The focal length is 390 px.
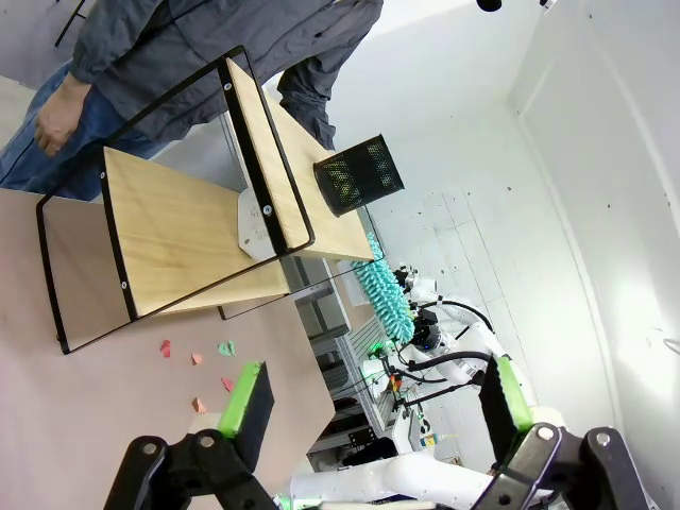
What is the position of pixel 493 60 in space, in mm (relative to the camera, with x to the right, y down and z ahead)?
(1102, -1451, 2377)

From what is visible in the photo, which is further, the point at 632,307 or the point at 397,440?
the point at 632,307

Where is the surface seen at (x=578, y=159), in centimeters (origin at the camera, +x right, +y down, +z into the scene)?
(179.8, -76.5, 247.0)

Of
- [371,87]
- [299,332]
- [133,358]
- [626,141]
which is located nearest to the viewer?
[133,358]

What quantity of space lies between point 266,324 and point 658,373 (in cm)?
292.3

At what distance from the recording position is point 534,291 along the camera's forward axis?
11.071 ft

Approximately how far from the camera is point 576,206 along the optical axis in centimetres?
285.7

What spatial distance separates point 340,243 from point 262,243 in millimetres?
176

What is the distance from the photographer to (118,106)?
1.940 feet

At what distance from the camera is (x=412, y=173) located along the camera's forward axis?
3.642 meters

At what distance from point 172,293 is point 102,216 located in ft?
0.841

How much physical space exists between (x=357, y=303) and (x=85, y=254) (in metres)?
1.870

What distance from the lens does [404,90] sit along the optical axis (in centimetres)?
254.6

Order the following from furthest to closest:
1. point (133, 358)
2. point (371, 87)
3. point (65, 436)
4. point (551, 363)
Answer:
point (551, 363) → point (371, 87) → point (133, 358) → point (65, 436)

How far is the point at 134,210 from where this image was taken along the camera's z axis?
39.6 centimetres

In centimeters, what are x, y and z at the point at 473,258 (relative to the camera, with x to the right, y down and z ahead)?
(126.3, -2.2, 353.9)

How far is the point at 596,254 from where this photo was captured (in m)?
2.779

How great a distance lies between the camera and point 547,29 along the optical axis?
1.928 m

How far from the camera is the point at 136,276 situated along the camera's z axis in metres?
0.366

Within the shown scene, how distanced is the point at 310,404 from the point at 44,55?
6.860 feet

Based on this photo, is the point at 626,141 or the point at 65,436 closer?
the point at 65,436

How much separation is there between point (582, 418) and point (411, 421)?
2255 mm
